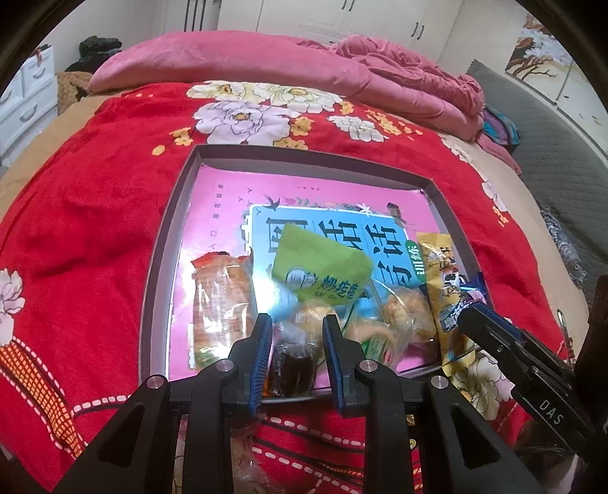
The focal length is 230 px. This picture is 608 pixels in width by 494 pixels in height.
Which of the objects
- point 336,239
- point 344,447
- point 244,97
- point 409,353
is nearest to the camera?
point 344,447

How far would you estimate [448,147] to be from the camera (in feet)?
1.398

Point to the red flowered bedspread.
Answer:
[94,209]

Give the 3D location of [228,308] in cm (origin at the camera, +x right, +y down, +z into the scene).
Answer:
(-4.3, 2.9, 13.5)

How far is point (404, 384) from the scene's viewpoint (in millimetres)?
71

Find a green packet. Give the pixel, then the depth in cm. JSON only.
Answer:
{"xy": [322, 261], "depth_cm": 13.6}

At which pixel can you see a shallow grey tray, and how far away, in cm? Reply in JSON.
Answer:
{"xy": [167, 243], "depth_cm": 15.9}

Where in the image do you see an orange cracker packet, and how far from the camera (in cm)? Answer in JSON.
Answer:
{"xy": [220, 300], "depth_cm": 13.7}

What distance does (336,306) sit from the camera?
14.4 cm

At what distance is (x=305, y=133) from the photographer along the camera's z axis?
0.977 ft

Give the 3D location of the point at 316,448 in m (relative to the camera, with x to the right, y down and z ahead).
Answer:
(0.012, 0.126, 0.120)

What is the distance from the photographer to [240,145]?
0.723 feet

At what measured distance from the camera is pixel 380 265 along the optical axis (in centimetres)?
21.1

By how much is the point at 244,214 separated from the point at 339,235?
9.1cm

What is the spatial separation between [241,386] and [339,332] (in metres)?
0.050

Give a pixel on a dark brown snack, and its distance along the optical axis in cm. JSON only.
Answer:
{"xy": [292, 365], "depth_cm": 12.0}

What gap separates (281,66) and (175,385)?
0.606 m

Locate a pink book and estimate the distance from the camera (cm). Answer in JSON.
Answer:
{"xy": [227, 190], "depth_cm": 21.7}

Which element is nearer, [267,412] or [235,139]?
[267,412]

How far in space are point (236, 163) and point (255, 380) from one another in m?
0.221

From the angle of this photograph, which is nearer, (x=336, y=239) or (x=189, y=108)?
(x=336, y=239)

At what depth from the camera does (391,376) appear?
2.81 inches

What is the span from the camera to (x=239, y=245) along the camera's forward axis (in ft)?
0.626
